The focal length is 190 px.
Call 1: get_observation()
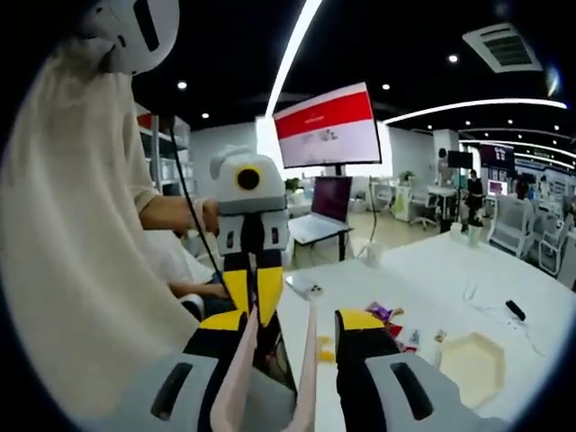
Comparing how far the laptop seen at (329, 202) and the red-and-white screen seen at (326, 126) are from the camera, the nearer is the red-and-white screen.
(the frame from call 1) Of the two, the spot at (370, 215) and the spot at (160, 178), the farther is the spot at (370, 215).
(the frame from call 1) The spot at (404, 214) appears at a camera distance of 11.6 ft.
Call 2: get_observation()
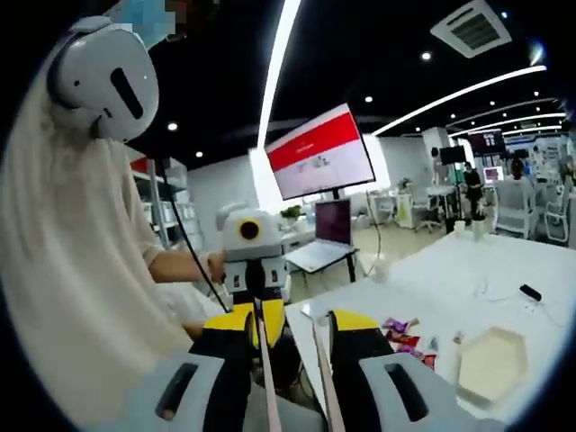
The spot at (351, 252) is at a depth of 2.8 ft.
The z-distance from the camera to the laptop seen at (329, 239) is 3.4 ft.
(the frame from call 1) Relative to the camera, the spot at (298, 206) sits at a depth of 7.1 ft.
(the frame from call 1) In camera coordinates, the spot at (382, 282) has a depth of 2.0 ft.
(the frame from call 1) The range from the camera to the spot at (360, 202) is 15.4 ft.
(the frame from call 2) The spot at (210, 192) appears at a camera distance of 14.5 ft.
